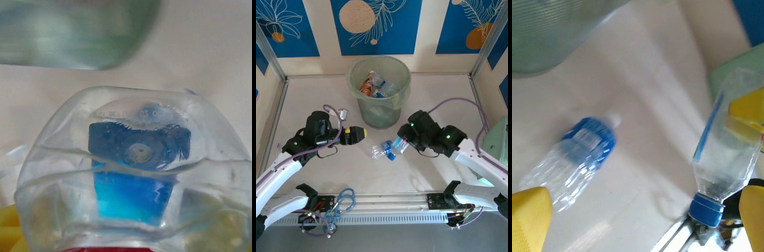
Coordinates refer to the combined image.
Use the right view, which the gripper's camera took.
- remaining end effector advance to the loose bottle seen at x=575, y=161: 15.2 centimetres
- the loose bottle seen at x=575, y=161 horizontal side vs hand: Left
